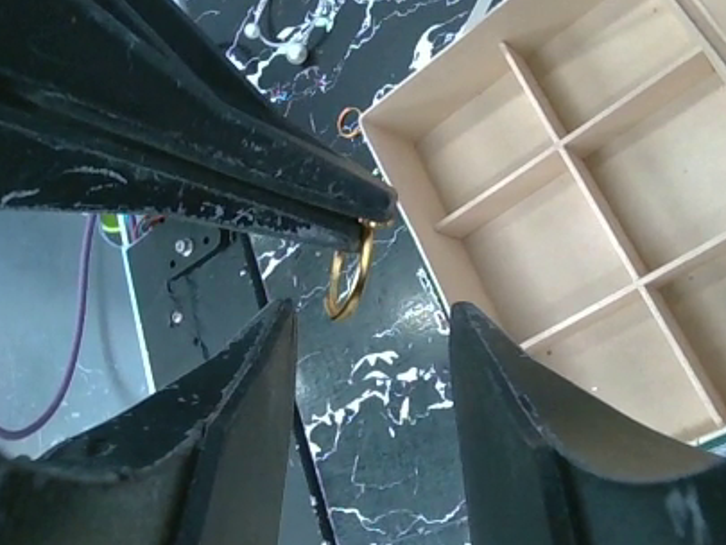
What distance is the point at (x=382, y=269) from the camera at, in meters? I'd estimate 0.45 meters.
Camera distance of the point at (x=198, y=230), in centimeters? 54 centimeters, roughly.
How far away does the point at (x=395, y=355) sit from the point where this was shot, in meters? The camera is 0.44 meters from the point at (x=395, y=355).
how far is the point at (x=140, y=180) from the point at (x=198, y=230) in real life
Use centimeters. Looks like 44 centimeters.
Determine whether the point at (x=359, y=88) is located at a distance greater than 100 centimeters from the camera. No.
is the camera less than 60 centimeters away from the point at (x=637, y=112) Yes.
